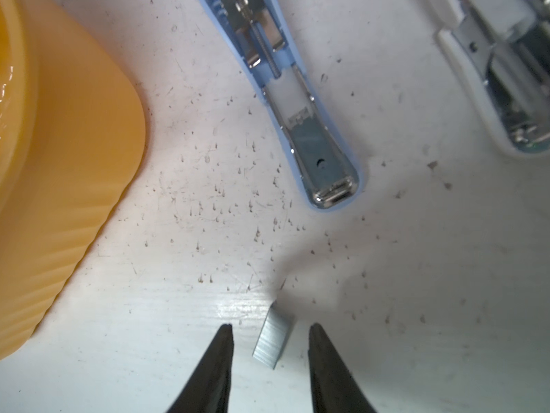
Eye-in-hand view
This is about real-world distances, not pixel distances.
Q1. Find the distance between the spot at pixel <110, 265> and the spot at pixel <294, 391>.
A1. About 132 mm.

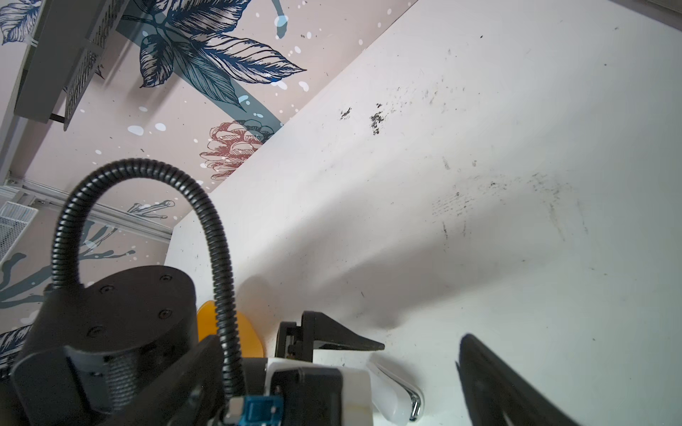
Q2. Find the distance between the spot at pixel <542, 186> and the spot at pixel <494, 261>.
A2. About 84 mm.

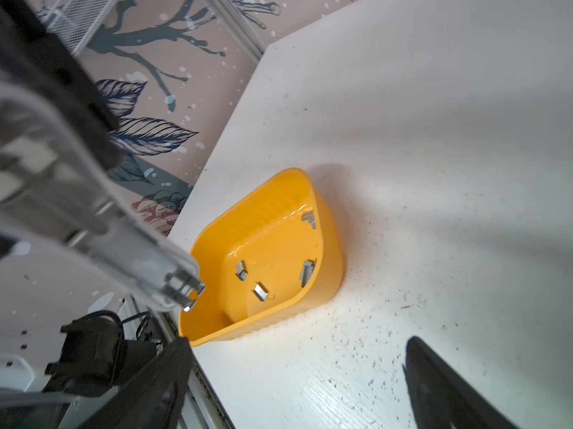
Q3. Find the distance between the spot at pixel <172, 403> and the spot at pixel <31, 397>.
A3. About 389 mm.

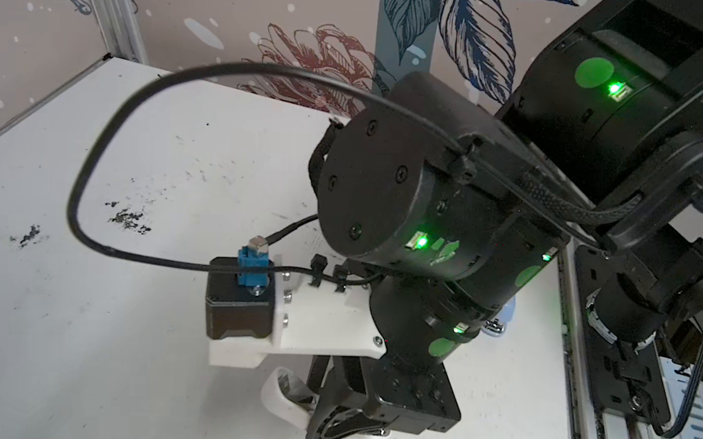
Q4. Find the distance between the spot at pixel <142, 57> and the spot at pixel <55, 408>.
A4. About 590 mm.

